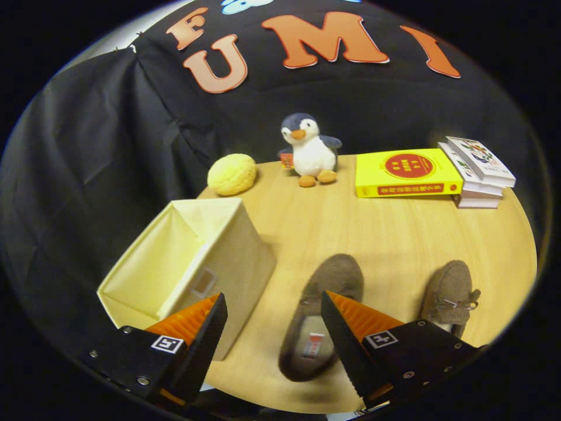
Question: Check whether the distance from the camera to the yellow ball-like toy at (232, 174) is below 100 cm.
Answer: yep

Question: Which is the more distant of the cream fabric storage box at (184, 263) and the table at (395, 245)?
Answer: the cream fabric storage box

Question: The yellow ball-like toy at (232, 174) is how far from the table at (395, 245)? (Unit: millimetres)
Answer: 480 mm

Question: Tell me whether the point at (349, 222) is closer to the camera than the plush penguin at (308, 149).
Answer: yep

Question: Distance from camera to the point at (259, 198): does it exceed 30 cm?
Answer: yep

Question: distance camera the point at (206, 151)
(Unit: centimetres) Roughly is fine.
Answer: 97 cm

